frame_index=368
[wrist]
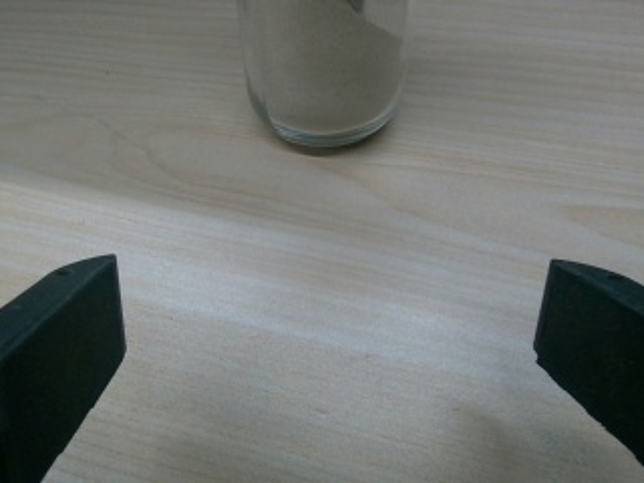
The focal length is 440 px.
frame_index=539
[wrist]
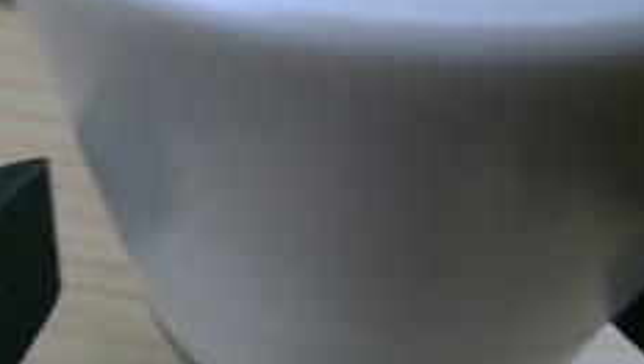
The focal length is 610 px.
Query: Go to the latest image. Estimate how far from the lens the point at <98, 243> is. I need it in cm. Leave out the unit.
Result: 19.9
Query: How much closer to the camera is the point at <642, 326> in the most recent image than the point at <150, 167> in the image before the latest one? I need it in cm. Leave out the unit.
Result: 12.0
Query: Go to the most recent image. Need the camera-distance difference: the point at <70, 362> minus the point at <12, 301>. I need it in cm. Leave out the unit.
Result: 9.8
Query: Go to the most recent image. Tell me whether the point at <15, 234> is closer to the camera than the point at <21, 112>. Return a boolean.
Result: True
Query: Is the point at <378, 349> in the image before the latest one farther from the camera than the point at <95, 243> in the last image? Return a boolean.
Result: False
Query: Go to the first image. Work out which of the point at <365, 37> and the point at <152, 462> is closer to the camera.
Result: point at <152, 462>
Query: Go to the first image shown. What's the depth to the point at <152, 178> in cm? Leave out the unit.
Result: 21.0
